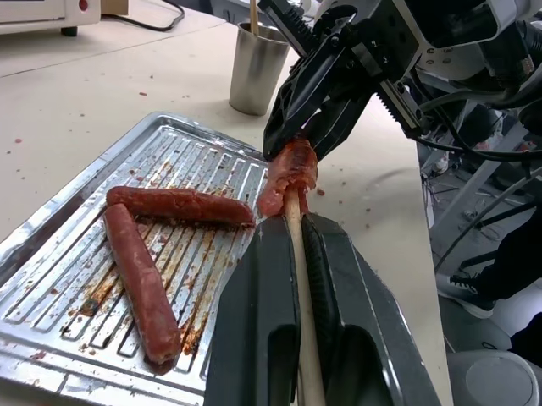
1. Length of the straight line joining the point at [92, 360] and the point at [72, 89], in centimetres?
Approx. 29 centimetres
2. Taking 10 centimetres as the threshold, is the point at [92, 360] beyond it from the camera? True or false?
True
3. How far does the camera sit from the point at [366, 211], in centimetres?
Approx. 29 centimetres
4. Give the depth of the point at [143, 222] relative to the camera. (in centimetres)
Approx. 21 centimetres
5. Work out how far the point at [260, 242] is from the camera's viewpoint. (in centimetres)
Approx. 8 centimetres
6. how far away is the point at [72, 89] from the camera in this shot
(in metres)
Approx. 0.33 metres
